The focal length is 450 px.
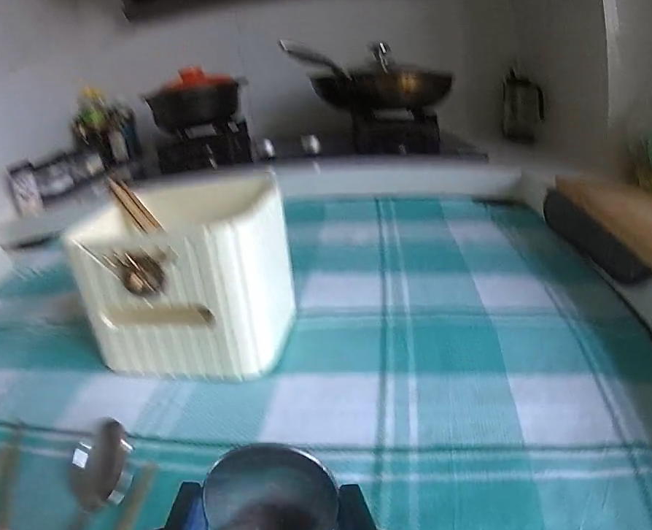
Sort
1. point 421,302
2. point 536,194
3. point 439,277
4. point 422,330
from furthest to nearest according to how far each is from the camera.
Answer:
point 536,194 → point 439,277 → point 421,302 → point 422,330

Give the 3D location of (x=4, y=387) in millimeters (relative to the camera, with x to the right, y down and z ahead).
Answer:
(-313, 103, 343)

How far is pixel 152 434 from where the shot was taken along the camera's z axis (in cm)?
28.2

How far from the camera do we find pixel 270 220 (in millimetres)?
340

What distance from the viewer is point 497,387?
30.8 cm

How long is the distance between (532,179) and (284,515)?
69.4 centimetres

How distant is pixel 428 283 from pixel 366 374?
0.167 m

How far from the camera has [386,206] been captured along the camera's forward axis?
0.711m

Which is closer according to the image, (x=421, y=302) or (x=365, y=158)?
(x=421, y=302)

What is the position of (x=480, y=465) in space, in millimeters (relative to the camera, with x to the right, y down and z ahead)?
(98, 116, 243)

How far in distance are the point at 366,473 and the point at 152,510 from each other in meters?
0.132

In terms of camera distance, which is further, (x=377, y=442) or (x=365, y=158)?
(x=365, y=158)

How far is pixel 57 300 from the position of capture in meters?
0.512

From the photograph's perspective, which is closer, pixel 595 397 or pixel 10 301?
pixel 595 397

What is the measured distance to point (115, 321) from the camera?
0.329 m

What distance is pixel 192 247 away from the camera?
0.953ft

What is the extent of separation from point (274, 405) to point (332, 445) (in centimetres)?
5.9

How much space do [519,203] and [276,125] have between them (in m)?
0.761

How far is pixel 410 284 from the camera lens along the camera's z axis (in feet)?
1.527

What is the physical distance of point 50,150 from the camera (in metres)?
0.995

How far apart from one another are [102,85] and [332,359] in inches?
49.81

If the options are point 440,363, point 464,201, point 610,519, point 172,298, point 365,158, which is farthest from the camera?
point 365,158

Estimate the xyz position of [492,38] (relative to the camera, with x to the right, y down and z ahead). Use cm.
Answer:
(48.6, -67.7, 111.8)
